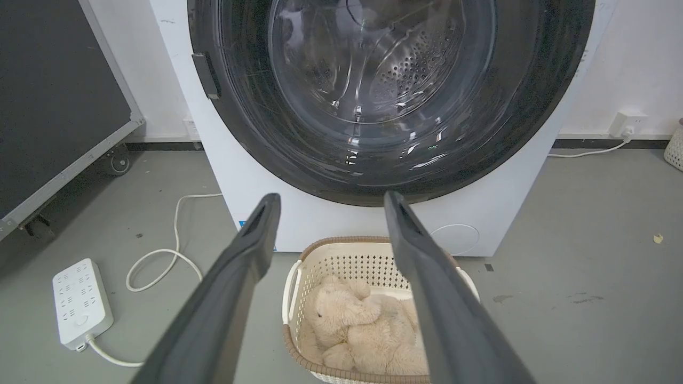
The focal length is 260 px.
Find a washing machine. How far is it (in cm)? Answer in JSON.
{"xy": [361, 97], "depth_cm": 44.1}
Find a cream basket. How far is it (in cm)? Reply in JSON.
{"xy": [352, 257], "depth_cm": 54.9}
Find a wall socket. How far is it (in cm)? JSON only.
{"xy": [625, 128], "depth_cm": 89.9}
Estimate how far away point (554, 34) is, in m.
0.291
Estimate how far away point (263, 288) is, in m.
0.616
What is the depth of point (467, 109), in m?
0.394
